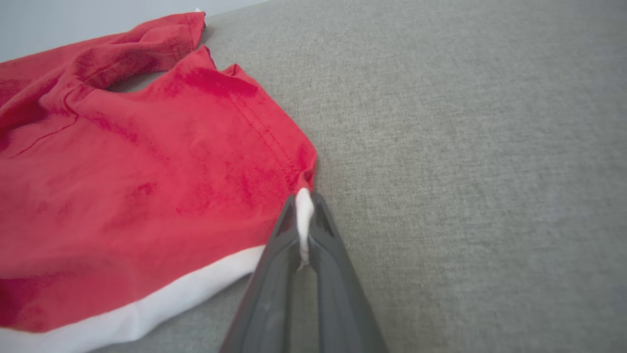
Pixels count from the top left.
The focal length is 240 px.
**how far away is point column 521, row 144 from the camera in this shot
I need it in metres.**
0.096 m

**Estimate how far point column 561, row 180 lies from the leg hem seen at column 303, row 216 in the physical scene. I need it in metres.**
0.098 m

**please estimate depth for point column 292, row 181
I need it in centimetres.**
10.8 cm

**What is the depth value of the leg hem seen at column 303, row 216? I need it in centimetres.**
8.8 cm

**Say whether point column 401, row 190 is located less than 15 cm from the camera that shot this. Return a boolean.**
true

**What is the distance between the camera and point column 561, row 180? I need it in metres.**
0.086 m

